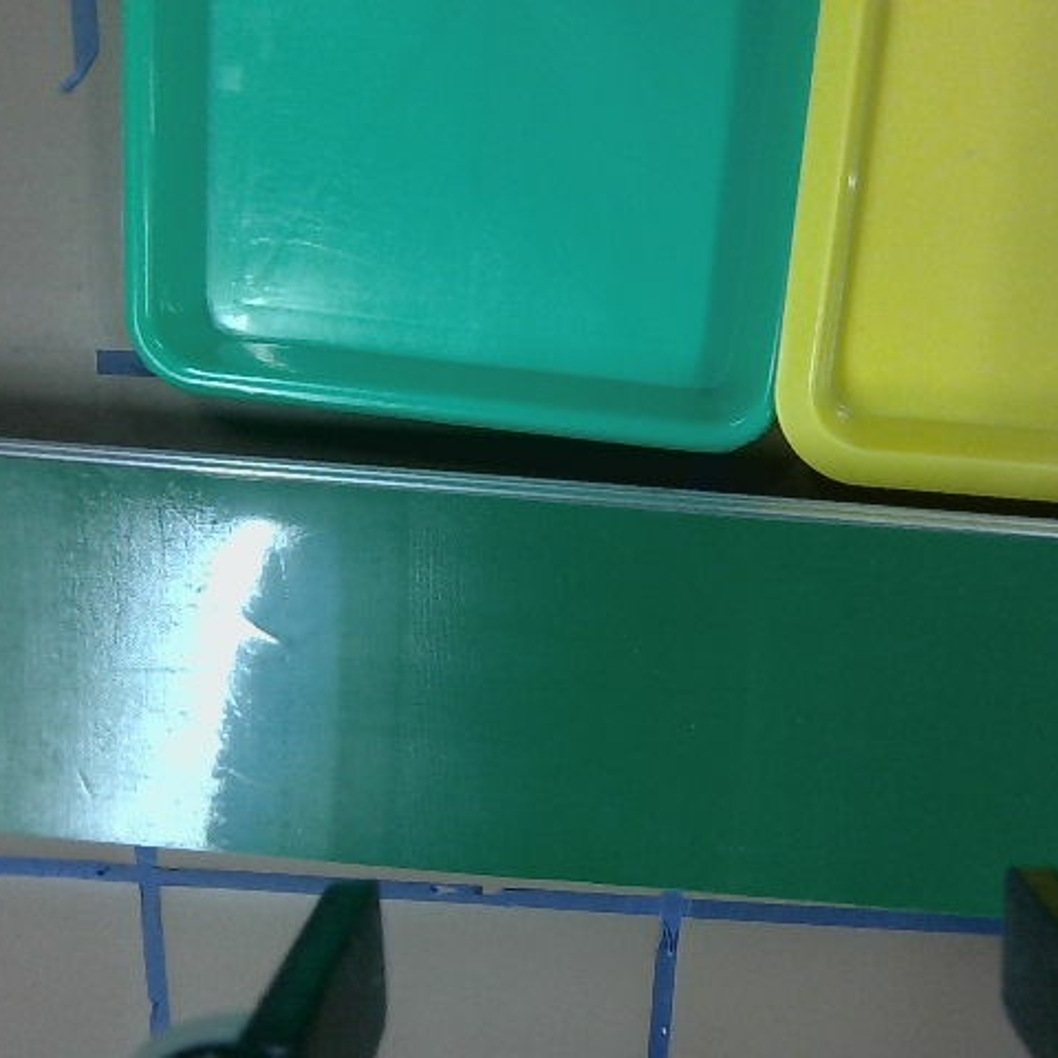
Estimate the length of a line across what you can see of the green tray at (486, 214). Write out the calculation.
Real size: about 24.4 cm
Opposite edges: (128, 224), (790, 224)
Size in pixels = 790 - 128 = 662 px
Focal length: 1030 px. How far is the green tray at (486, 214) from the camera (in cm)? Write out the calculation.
Distance = focal length * real size / size in pixels = 1030 * 24.4 / 662 = 38.0 cm
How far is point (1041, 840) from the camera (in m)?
0.375
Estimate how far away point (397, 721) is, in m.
0.373
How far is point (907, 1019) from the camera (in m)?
0.484
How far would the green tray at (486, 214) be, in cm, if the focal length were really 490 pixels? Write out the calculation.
Distance = focal length * real size / size in pixels = 490 * 24.4 / 662 = 18.1 cm
